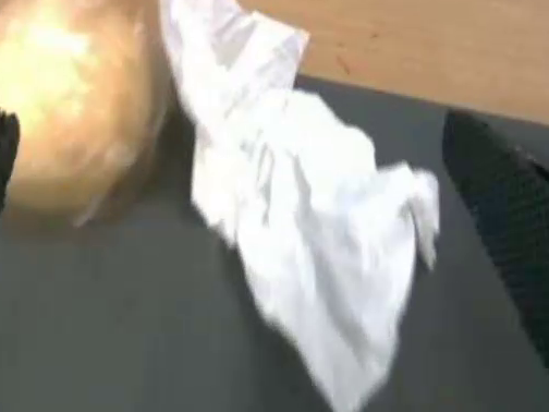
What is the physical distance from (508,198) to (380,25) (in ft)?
0.736

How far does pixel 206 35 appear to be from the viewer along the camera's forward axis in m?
0.183

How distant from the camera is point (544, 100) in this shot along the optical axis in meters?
0.302

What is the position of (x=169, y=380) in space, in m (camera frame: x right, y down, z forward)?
(-0.035, 0.043, 0.176)

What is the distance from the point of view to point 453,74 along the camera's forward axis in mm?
302

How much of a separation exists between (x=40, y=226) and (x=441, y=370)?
15.1 centimetres

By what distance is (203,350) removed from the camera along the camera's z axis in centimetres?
18.4

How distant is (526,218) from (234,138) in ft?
0.380

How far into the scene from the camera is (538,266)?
0.338 feet

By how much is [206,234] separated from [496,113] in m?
0.161

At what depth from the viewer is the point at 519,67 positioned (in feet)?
1.040

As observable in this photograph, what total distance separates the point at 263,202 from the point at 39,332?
0.085 meters

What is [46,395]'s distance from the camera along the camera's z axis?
165mm

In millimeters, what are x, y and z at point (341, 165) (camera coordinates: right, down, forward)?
(24, -12, 205)

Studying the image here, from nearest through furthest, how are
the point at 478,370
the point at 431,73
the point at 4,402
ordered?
the point at 4,402
the point at 478,370
the point at 431,73

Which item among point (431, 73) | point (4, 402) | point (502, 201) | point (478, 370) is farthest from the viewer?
point (431, 73)

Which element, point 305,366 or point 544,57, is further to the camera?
point 544,57

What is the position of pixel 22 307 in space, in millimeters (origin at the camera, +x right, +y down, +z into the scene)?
(-89, 27, 179)

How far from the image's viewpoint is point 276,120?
0.208m

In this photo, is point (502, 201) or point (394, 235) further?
point (394, 235)

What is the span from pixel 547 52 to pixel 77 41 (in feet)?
0.901

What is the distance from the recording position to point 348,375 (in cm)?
17.6
